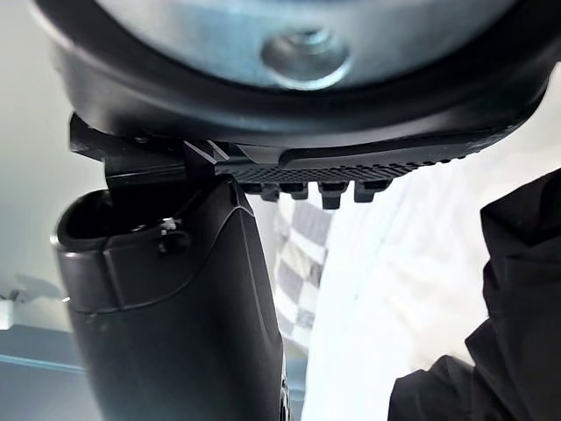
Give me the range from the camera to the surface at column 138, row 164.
approximately 6.3cm
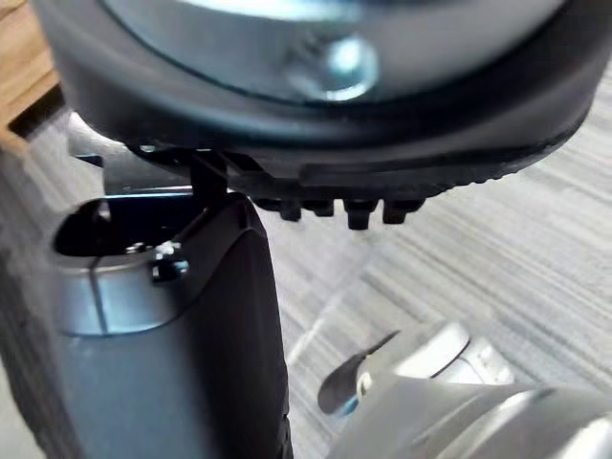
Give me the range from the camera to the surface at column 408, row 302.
approximately 52.0cm
